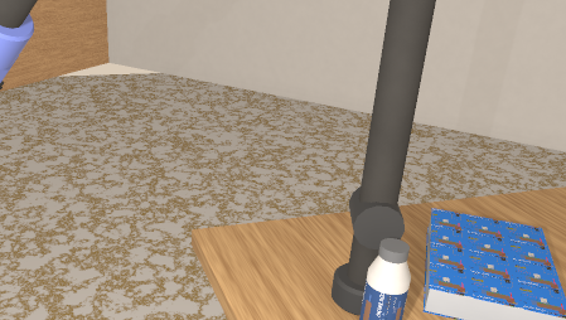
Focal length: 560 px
What's the camera depth reading for point (356, 246) (m)?

0.664 m

What's the camera depth reading for point (154, 241) (m)?

2.319 m

What's the camera depth reading for point (511, 306) (m)?

0.669 m

What's the camera depth reading for point (373, 255) (m)?

0.657 m

What's the camera depth reading for point (378, 282) (m)?

0.605 m

What's the camera depth reading for point (493, 237) (m)?

0.816 m

Tell me how far into the scene point (523, 277) sits, measured from the camera. Report lengths in m.

0.726 m

